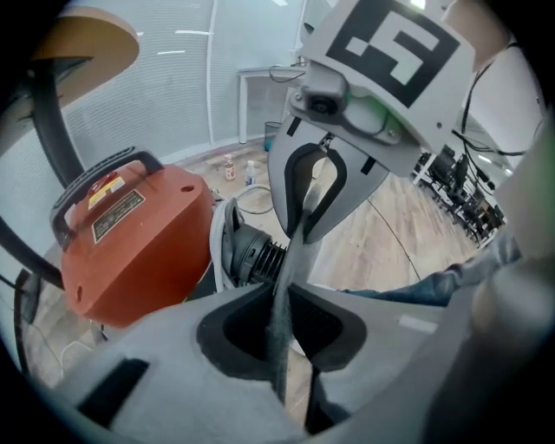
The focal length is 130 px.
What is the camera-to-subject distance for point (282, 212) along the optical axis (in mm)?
129

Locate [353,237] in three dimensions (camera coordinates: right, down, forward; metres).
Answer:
(0.429, 0.106, 0.674)

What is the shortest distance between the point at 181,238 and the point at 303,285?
10.2 cm

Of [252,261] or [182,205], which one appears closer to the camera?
[182,205]

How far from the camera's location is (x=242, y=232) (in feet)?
0.43

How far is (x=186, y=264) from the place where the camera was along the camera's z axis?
0.09m

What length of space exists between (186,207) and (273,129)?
1.28 meters

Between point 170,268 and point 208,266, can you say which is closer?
point 170,268

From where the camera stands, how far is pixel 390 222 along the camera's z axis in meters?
0.83

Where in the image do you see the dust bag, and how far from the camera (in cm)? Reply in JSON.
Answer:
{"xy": [294, 238], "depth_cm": 12.3}

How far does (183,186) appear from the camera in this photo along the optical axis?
0.11m

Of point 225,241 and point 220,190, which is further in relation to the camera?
point 220,190

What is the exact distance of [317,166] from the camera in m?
0.99

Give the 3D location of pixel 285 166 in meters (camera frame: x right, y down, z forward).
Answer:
(0.007, -0.047, 0.111)

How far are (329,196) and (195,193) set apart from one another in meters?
0.12

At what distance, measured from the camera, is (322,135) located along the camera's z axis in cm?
9.0

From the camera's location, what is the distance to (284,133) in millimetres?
102
